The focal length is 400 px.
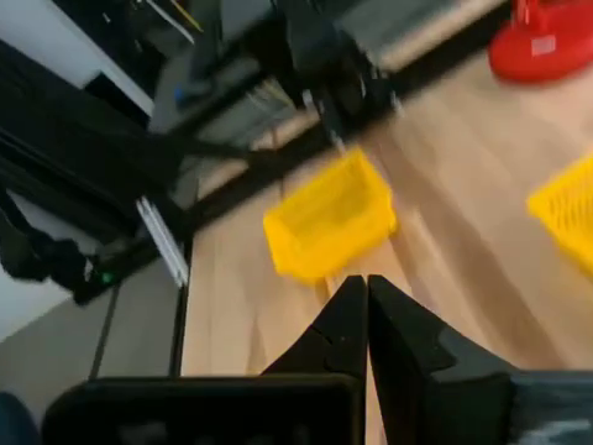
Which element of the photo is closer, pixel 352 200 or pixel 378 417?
pixel 378 417

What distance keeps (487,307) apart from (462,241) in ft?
0.26

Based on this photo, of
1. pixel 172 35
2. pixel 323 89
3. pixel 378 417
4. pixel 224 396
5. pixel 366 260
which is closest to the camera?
pixel 224 396

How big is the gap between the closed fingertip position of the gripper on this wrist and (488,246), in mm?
320

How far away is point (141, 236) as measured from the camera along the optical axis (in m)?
0.81

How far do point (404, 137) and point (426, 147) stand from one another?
0.159 ft

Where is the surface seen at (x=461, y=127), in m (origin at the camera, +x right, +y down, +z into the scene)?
(0.215, -0.123, 0.501)

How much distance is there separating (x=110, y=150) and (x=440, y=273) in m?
0.50

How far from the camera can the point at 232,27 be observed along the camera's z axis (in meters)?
0.94

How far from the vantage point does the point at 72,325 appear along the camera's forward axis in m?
2.63

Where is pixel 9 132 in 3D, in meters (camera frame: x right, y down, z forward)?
(-1.626, -0.509, 2.371)

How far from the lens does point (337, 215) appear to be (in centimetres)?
53.3

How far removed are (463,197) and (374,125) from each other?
0.23 metres

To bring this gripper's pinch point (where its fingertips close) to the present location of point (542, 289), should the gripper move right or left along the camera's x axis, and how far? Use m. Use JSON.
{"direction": "right", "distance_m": 0.193}

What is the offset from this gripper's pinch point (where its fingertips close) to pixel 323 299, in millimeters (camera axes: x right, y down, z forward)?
(12, 71, 353)

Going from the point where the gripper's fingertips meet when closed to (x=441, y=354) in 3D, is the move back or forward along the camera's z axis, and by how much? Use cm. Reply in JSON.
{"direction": "back", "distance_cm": 4.7}

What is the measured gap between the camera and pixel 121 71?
3.20 metres

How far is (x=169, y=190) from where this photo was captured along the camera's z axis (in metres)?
0.70

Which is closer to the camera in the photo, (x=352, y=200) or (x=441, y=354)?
(x=441, y=354)

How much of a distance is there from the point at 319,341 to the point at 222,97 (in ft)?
3.13

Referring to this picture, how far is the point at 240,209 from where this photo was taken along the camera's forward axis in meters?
0.69

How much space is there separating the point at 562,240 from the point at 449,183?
172 mm

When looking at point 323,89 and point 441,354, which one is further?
point 323,89

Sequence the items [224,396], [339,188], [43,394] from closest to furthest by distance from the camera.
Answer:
[224,396]
[339,188]
[43,394]

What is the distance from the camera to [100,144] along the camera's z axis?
1.974 feet

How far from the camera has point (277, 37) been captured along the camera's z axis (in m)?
0.87

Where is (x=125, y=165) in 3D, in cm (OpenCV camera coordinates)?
(-26.2, -8.9, 63.3)
